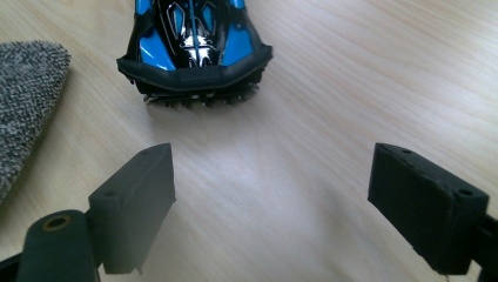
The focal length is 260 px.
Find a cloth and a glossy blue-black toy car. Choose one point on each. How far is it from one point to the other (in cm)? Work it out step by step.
Cloth: at (33, 60), depth ≈ 12.6 cm
Glossy blue-black toy car: at (197, 56), depth ≈ 12.0 cm
Offset across the image ≈ 8.3 cm
Depth offset = 12.6 − 12.0 = 0.6 cm
Distance = √(offset across the image² + depth offset²) = √(8.3² + 0.6²) = 8.3 cm
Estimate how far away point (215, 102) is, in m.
0.141
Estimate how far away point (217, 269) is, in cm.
10.2
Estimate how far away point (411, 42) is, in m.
0.174
